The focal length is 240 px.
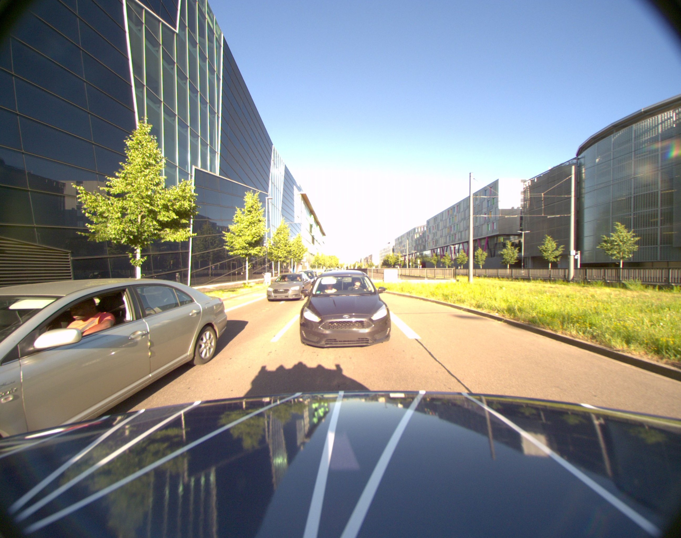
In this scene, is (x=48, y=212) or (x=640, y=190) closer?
(x=48, y=212)

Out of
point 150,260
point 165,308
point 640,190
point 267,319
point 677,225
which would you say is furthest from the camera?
point 640,190

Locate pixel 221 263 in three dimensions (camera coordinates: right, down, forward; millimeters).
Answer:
(-11721, -851, 23381)

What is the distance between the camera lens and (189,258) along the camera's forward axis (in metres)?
18.4

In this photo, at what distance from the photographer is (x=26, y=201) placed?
29.4ft

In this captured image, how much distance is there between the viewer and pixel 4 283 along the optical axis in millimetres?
8363

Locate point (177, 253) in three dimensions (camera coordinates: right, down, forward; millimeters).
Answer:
(-11761, -1307, 17141)

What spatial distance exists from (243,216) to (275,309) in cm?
1184

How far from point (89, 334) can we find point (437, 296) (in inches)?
438

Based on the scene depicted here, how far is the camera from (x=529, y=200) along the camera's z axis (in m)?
58.4

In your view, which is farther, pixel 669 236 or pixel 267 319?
pixel 669 236

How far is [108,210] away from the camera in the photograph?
7466mm

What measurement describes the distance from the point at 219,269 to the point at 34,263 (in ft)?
44.7

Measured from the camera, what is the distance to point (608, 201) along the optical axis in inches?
1575

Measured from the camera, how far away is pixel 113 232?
7768 millimetres

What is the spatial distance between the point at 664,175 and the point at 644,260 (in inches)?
476

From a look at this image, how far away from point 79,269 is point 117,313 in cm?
1225

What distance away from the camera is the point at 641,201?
36097 millimetres

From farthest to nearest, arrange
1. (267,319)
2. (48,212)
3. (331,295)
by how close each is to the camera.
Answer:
(48,212), (267,319), (331,295)

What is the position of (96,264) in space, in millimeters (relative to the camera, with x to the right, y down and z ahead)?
(-11814, -340, 11491)

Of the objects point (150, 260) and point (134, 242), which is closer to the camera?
point (134, 242)

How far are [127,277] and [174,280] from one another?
12.0ft

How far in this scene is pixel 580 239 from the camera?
153 feet
